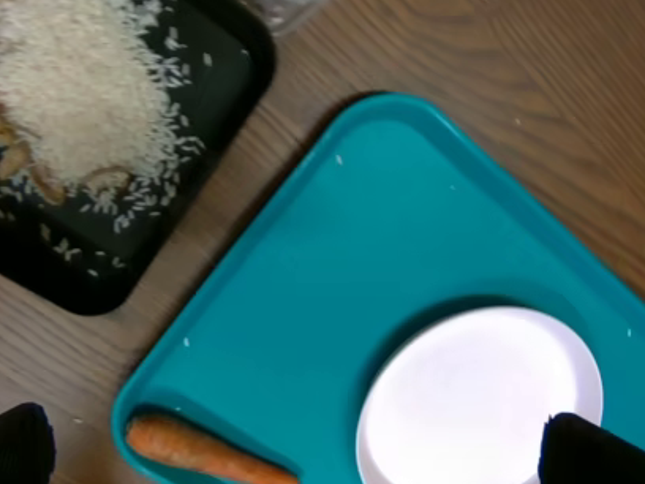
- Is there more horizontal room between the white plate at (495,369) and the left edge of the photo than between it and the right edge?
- yes
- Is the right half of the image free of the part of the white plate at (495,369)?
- no
